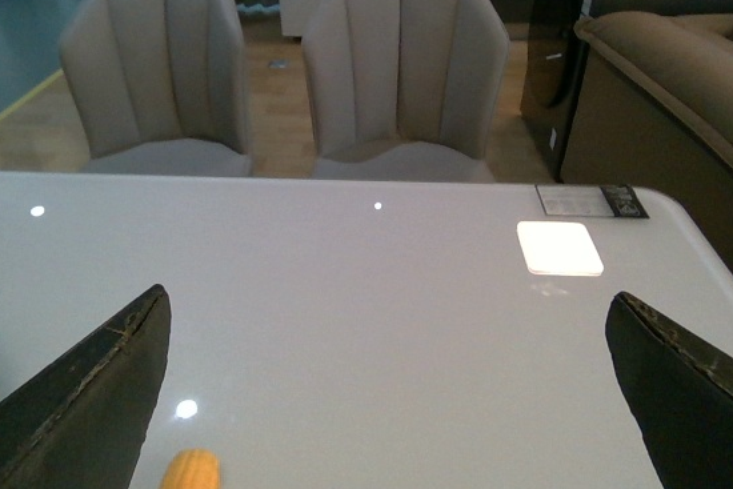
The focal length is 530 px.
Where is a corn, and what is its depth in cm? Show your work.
Position in the image: (191, 481)
Edge pixels: (164, 475), (219, 475)
Size in pixels = 219 − 164 = 55 px
True size ≈ 3.9 cm
Distance = focal length × true size ÷ size in pixels = 530 × 3.9 ÷ 55 = 37.6 cm
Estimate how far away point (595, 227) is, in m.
0.707
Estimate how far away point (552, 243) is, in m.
0.678
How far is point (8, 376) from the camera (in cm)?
50.8
